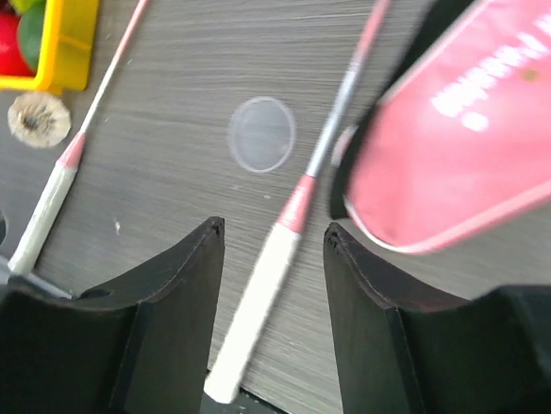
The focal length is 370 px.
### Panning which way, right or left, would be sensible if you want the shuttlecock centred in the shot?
Left.

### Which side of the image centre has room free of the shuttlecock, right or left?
Right.

